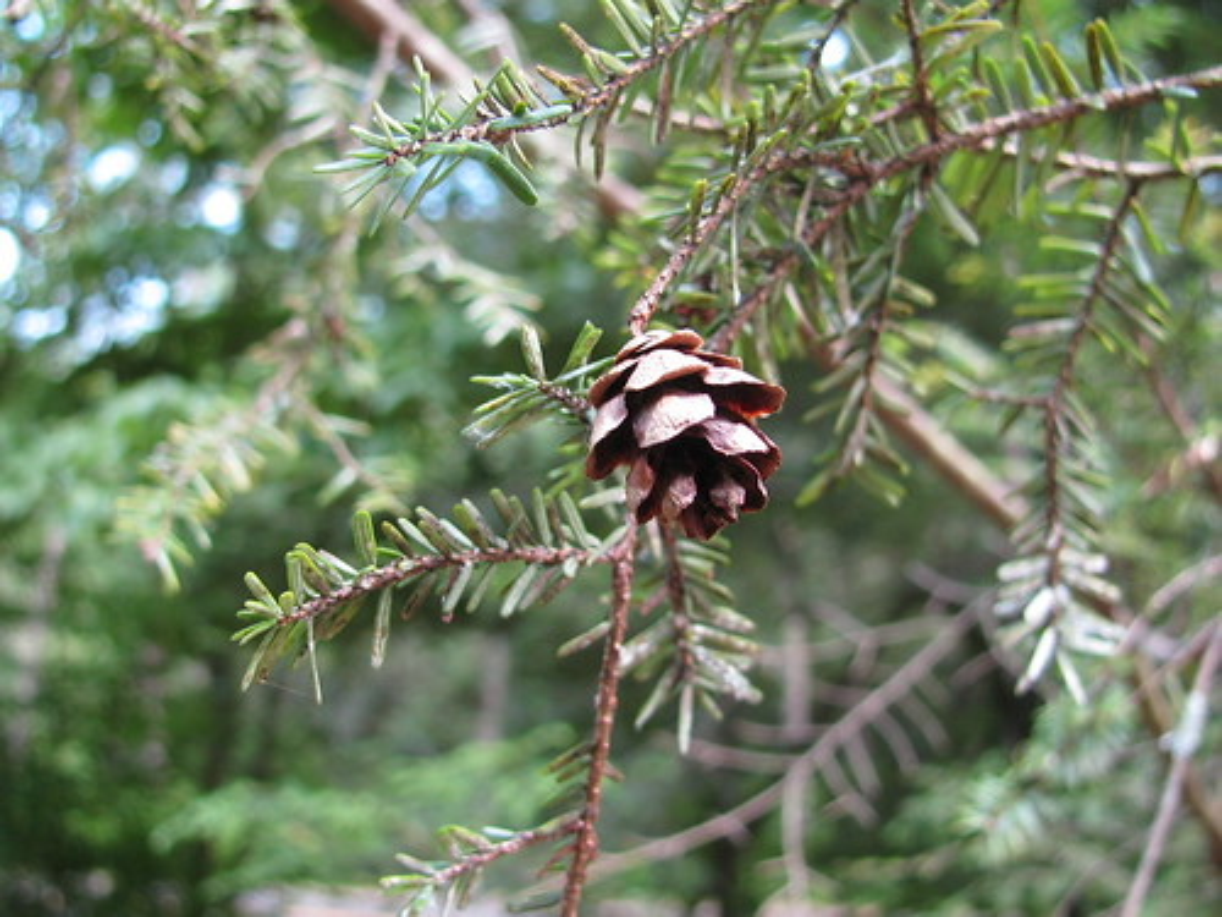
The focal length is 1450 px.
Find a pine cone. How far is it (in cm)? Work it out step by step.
Position in the image: (683, 431)
Endpoints: (624, 346), (736, 519)
Span in the image = √((736 − 624)² + (519 − 346)²) = 206 px
True span ≈ 1.7 cm
Depth = focal length × true span / span in the image = 1450 × 1.7 / 206 = 12.0 cm
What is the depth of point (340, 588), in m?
0.13
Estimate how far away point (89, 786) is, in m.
0.41
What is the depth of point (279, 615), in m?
0.13
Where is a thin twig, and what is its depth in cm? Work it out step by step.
Position in the image: (805, 761)
Endpoints: (595, 874), (971, 624)
Span in the image = √((971 − 595)² + (874 − 624)²) = 452 px
True span ≈ 9.5 cm
Depth = focal length × true span / span in the image = 1450 × 9.5 / 452 = 30.5 cm
